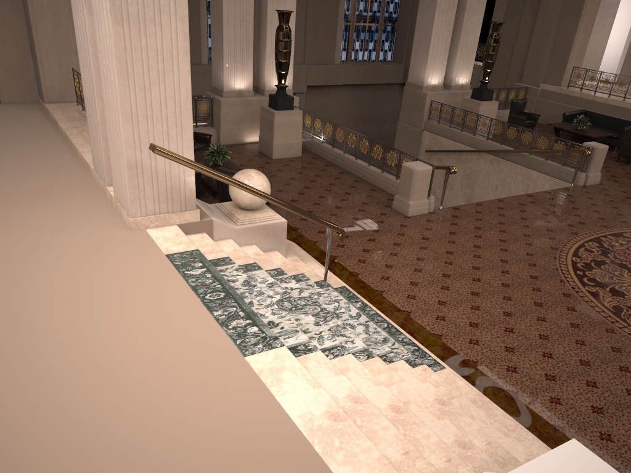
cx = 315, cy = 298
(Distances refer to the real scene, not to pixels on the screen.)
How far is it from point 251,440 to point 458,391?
98.0 inches

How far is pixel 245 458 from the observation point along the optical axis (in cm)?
305

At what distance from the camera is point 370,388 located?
13.4ft

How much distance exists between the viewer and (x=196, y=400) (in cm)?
344

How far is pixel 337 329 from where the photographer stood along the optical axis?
16.3ft

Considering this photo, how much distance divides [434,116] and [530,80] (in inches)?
189

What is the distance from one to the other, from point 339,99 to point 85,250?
18.4 metres

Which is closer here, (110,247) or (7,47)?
(110,247)

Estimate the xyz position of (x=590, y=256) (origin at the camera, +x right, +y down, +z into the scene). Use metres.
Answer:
(4.20, -0.65, 8.30)

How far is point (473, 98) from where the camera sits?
561 inches

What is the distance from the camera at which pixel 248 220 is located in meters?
6.36

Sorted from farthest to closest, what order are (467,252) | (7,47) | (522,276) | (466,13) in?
(466,13)
(7,47)
(467,252)
(522,276)

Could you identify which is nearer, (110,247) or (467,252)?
(110,247)

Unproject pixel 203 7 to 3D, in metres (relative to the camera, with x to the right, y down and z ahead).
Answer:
(-3.57, -9.26, 17.22)

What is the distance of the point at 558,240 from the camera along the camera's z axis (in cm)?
874

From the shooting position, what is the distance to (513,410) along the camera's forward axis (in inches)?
199

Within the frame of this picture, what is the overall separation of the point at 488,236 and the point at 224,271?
5.05 m

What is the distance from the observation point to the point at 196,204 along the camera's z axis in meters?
6.33

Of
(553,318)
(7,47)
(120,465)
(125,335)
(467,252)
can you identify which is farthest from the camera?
(7,47)

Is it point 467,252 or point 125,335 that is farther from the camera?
point 467,252

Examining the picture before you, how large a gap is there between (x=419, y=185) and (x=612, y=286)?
329cm

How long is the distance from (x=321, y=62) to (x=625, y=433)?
60.4 feet

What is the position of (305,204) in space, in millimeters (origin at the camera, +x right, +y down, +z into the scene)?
(-164, -1615, 9321)
